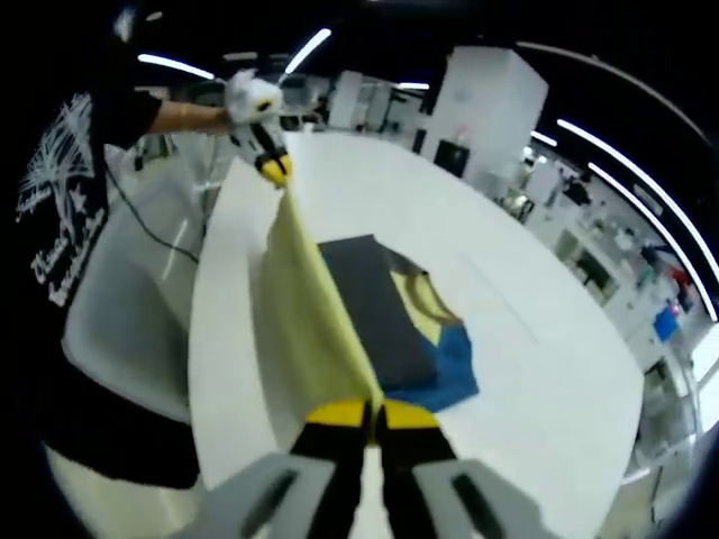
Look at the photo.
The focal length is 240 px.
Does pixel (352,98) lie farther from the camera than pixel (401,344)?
yes
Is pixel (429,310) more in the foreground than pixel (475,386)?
no
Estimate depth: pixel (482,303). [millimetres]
430 mm
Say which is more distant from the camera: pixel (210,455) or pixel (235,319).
pixel (235,319)
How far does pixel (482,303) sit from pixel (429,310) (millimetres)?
138 mm
